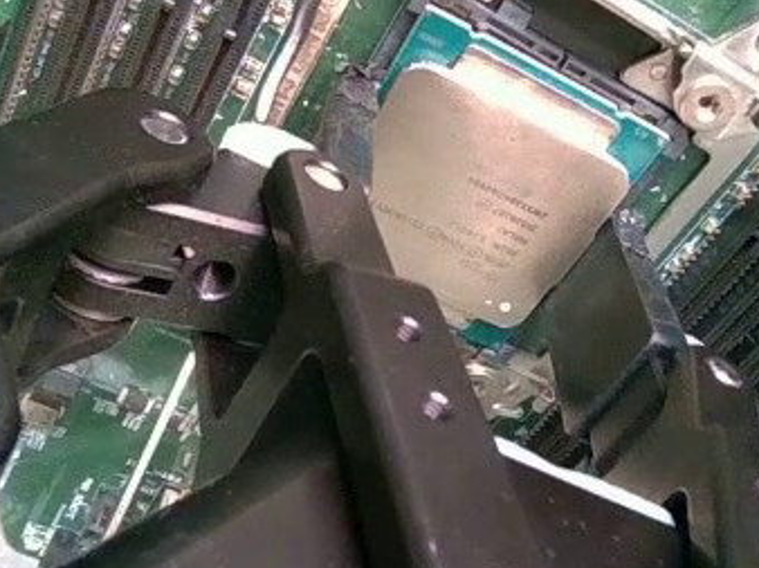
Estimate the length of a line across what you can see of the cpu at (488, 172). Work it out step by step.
Real size ~ 4.5 cm
Edges: (378, 87), (586, 247)
Size in the image = sqrt((586 - 378)**2 + (247 - 87)**2) = 262 px
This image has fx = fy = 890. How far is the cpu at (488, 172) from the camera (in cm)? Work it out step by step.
Depth = focal length * real size / size in the image = 890 * 4.5 / 262 = 15.3 cm
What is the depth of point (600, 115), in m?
0.141
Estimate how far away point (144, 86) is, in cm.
14.3
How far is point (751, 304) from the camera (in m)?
0.166
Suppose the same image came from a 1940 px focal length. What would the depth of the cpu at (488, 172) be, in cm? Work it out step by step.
Depth = focal length * real size / size in the image = 1940 * 4.5 / 262 = 33.3 cm
